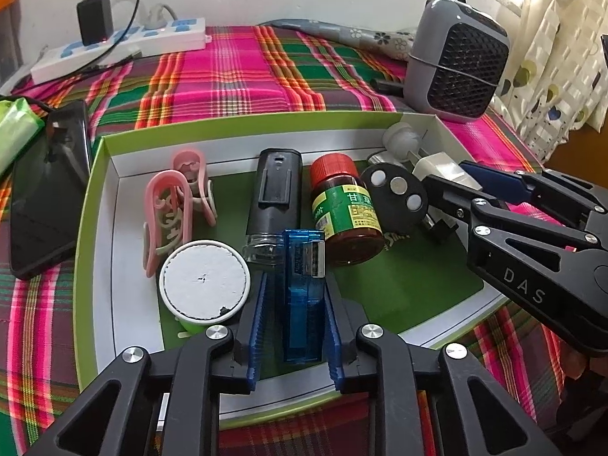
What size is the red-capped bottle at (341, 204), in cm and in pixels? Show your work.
True size ≈ 6.2 cm
Edge pixels: (327, 154), (358, 263)
Size in the image = √((358 − 327)² + (263 − 154)²) = 113 px
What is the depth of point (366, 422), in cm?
9.5
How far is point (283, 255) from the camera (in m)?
0.102
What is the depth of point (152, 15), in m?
0.272
